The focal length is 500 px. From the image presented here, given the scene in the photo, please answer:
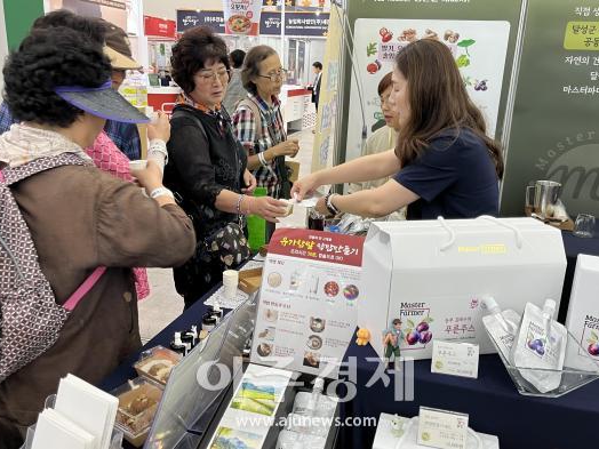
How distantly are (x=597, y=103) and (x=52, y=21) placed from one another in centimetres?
287

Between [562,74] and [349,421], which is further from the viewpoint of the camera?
[562,74]

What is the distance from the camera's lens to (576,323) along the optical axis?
0.99 metres

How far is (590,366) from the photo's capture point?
0.94 metres

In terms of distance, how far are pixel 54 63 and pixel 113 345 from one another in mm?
704

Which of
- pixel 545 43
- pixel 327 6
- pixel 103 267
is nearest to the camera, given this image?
pixel 103 267

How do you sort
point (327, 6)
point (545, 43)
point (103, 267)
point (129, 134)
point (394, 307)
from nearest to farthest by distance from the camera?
1. point (394, 307)
2. point (103, 267)
3. point (129, 134)
4. point (545, 43)
5. point (327, 6)

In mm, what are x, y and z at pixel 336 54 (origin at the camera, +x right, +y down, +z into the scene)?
(224, -1024, 3005)

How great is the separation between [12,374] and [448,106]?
4.67 feet

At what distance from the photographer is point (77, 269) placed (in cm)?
113

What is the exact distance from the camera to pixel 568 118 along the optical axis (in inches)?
118

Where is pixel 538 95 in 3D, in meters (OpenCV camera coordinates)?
(1.45, -0.78, 2.99)

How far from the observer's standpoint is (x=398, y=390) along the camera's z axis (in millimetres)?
1005

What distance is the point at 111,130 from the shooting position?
2.14 m

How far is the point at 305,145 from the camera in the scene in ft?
32.2

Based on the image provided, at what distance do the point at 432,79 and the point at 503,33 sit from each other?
165 cm

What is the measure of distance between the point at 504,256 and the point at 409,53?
88 cm

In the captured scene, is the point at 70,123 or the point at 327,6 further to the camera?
the point at 327,6

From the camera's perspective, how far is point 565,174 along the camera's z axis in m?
3.10

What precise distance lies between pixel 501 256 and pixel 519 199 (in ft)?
8.07

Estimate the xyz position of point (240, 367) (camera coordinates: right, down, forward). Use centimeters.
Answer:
(-15, 36, 125)

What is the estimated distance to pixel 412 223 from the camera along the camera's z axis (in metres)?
1.07
